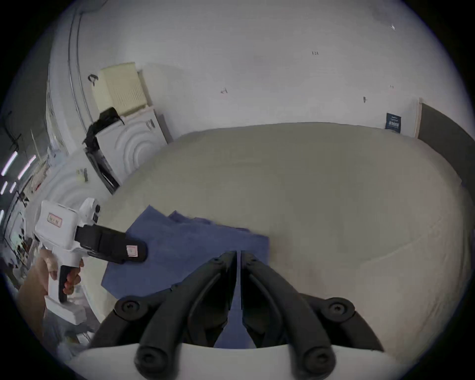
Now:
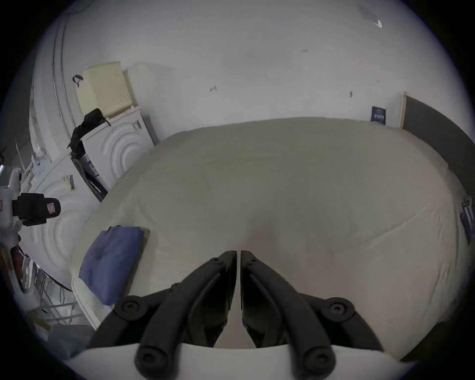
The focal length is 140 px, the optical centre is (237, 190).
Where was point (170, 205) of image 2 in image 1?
[170, 204]
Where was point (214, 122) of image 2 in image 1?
[225, 124]
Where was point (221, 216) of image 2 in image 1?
[212, 219]
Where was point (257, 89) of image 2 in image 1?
[268, 92]
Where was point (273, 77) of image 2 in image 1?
[284, 81]
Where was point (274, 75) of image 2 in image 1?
[285, 78]
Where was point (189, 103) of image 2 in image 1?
[201, 105]
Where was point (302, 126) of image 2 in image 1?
[310, 131]
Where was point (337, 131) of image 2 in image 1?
[346, 138]
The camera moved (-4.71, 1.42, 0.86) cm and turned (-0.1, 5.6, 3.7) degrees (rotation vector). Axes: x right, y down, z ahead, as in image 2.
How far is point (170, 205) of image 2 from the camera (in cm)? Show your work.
Match in image 1: (170, 204)
Lens distortion: too large to triangulate
Depth ~ 34.2 cm
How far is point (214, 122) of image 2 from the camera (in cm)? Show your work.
Match in image 1: (225, 124)
Lens distortion: too large to triangulate
Depth ~ 95.0 cm
